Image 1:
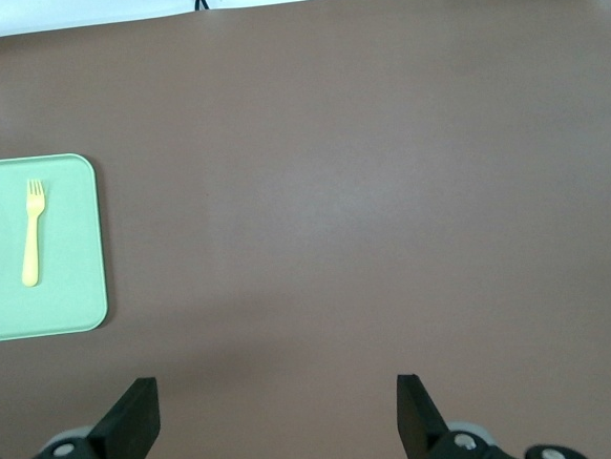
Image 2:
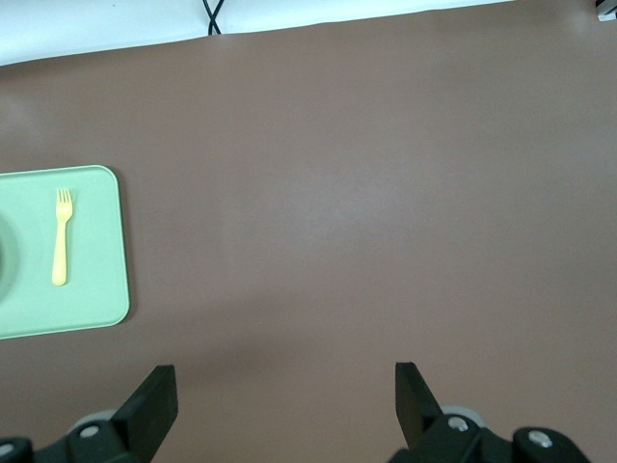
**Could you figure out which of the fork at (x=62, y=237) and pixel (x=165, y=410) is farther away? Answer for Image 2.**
The fork at (x=62, y=237)

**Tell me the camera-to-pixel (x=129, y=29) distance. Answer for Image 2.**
0.624 meters

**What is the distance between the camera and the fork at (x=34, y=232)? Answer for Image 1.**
0.600 meters

